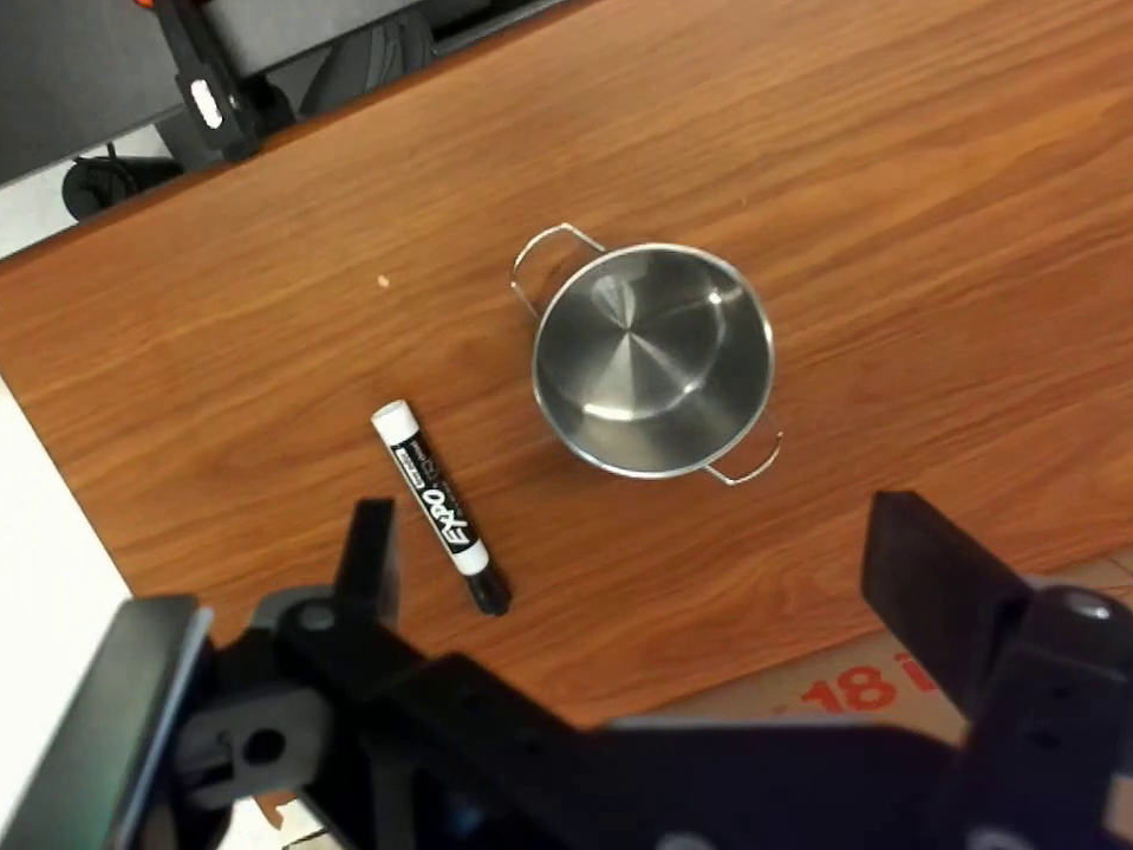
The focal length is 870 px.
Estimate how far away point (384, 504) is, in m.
0.151
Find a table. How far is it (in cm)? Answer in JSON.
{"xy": [911, 271], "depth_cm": 39.6}
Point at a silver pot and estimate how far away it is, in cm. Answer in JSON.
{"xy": [655, 377], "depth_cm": 41.2}
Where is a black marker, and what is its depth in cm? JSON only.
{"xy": [441, 510], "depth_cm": 41.6}
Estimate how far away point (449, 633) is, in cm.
45.5
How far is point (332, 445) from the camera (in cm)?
42.5
